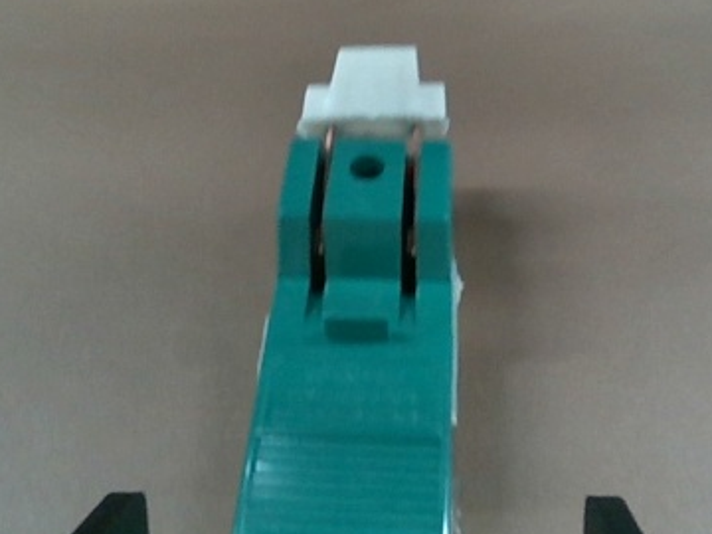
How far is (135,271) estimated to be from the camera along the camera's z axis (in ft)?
0.749

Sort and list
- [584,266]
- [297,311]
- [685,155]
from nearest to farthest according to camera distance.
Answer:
[297,311], [584,266], [685,155]

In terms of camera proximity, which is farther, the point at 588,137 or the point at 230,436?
the point at 588,137

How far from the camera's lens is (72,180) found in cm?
25.3

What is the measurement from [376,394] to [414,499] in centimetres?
2.4

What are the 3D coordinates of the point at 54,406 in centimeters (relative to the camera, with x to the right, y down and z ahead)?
(-7.7, 3.6, 20.2)

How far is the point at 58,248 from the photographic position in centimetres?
23.6

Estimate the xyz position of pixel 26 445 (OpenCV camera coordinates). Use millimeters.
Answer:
(-81, 44, 195)

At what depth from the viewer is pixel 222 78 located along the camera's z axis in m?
0.283

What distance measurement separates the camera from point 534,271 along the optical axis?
0.718 feet

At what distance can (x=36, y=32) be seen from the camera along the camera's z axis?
307mm

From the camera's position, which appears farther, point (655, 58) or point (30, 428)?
point (655, 58)

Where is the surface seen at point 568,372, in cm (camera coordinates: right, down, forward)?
(5.6, 2.8, 19.7)

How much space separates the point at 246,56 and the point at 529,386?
0.169m

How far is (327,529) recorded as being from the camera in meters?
0.147

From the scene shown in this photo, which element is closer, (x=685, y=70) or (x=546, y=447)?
(x=546, y=447)

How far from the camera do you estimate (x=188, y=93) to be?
27.8 cm

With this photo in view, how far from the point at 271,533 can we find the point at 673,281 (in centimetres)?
13.3

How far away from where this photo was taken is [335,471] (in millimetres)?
154

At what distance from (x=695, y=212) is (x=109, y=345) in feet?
0.577

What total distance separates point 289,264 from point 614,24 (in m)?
0.186

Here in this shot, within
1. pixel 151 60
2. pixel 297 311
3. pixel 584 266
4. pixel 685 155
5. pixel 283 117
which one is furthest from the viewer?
pixel 151 60

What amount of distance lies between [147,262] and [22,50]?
126 millimetres
